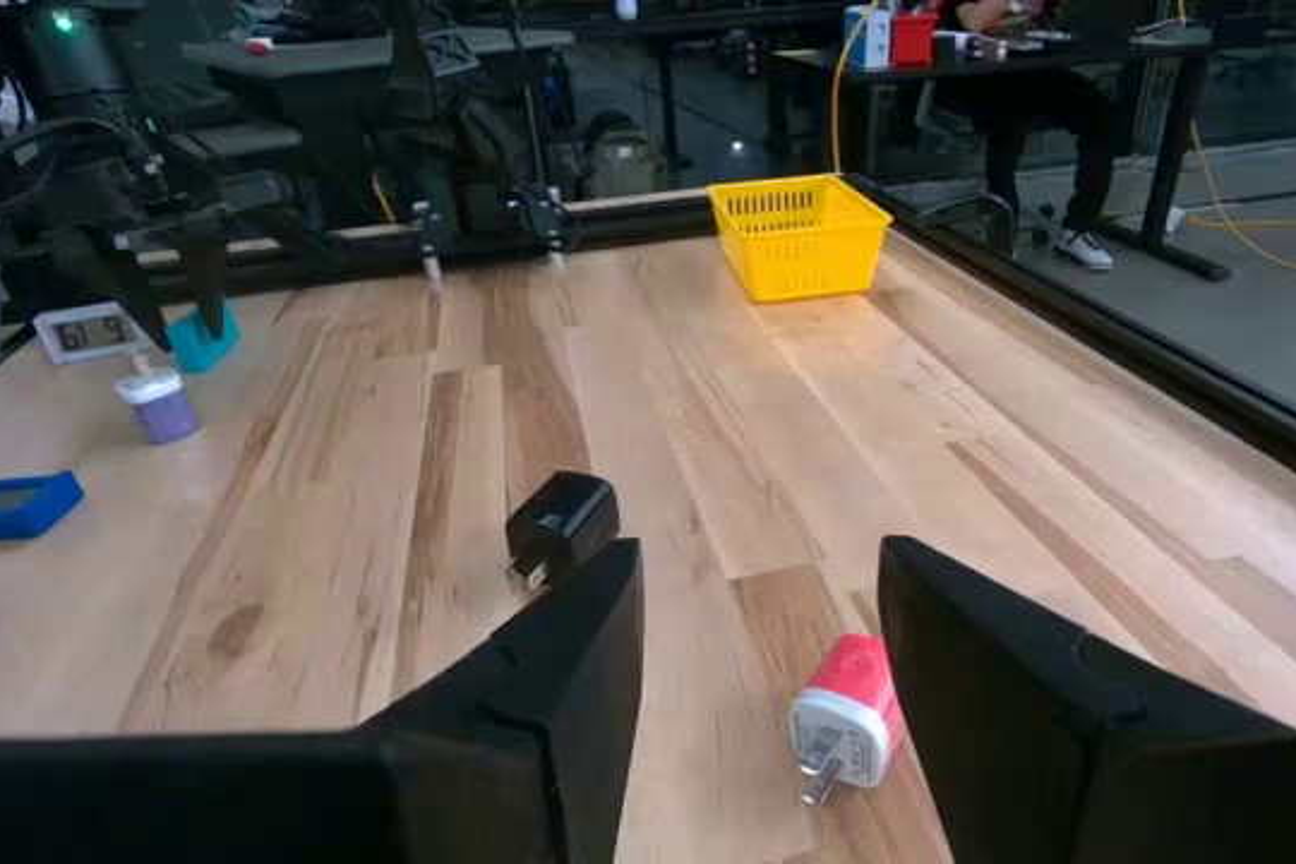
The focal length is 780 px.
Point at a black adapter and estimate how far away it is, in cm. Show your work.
Pixel: (558, 524)
Edges: (517, 571), (609, 480)
Size in the image = √((609 - 517)² + (571 - 480)²) = 129 px
Physical size ≈ 5.4 cm
Depth = focal length · physical size / size in the image = 780 · 5.4 / 129 = 32.7 cm
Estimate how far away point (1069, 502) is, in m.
0.355
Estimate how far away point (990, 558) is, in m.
0.326
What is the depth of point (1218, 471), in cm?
36.8
